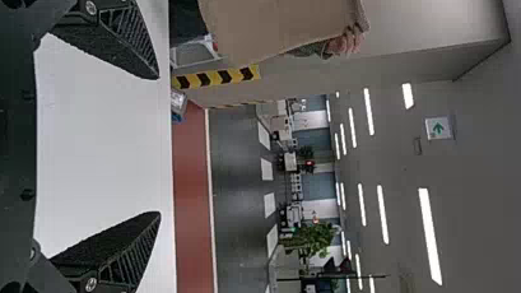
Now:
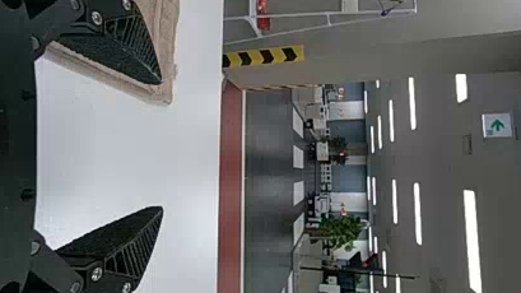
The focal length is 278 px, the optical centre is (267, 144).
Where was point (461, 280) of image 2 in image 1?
[424, 273]
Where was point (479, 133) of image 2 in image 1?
[424, 135]
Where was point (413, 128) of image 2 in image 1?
[371, 133]
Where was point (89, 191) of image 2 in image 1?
[48, 229]
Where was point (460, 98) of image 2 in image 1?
[407, 105]
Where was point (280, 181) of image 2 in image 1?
[250, 194]
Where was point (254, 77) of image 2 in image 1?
[214, 96]
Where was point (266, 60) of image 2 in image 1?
[225, 80]
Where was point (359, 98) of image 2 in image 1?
[322, 108]
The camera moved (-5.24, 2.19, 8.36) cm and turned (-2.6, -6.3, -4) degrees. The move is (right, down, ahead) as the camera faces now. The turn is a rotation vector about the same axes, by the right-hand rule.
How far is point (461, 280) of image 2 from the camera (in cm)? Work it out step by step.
Same point in image 1: (424, 273)
Lens distortion: small
Corrected for the turn = (424, 273) rotated by (2.6, 6.3, 4) degrees = (453, 278)
Parallax in x = 453 - 461 = -8 px, too small to triangulate
Depth by eye ≈ 379.1 cm
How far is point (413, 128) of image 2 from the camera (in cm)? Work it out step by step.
Same point in image 1: (371, 133)
Lens distortion: small
Corrected for the turn = (371, 133) rotated by (2.6, 6.3, 4) degrees = (409, 128)
Parallax in x = 409 - 413 = -4 px, too small to triangulate
Depth by eye ≈ 612.5 cm
